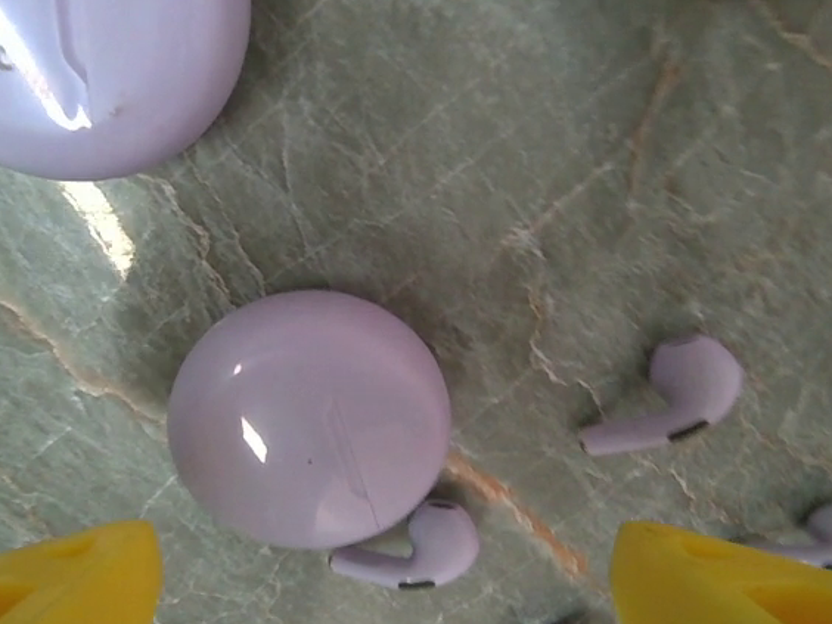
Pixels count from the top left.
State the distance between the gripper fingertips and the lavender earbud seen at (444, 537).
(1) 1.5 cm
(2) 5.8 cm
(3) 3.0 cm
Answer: (3) 3.0 cm
